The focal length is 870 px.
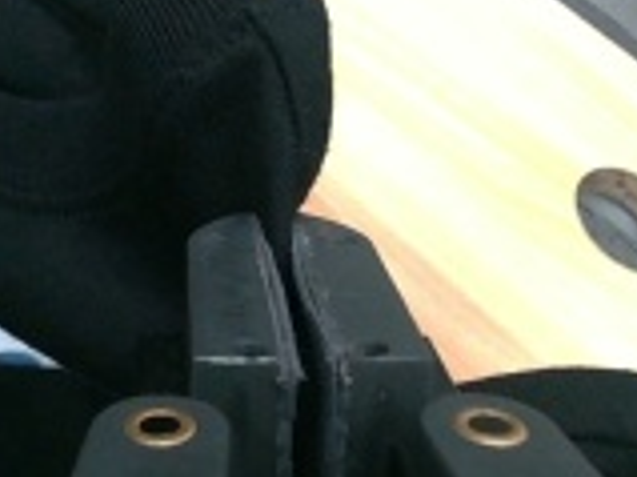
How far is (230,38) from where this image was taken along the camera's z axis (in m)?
0.11

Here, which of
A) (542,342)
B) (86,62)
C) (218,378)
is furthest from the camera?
(542,342)

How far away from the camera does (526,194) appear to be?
1.163 feet

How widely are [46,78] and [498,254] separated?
219 millimetres

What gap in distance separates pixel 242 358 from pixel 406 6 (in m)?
0.33

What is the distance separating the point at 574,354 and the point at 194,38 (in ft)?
0.80

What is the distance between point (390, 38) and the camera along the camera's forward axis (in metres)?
0.38

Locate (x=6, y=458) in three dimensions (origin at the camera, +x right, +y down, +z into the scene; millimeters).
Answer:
(-85, 60, 229)

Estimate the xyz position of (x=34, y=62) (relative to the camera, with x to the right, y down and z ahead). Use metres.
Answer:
(-0.052, -0.032, 0.152)

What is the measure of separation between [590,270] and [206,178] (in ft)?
0.83

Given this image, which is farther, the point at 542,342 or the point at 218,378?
the point at 542,342

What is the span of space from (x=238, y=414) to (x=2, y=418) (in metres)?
0.18

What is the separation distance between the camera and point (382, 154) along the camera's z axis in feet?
1.11

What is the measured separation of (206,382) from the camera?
0.08m

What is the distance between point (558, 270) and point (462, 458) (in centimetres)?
28.2

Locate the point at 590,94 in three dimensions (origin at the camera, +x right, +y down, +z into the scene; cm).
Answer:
(11.6, -6.3, 39.8)

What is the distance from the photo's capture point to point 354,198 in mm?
325

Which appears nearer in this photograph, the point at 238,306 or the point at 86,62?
the point at 238,306

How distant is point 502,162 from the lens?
1.179 ft

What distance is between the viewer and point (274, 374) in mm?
80

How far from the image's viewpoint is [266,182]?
0.12m

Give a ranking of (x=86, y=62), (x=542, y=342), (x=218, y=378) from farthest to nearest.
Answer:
(x=542, y=342)
(x=86, y=62)
(x=218, y=378)
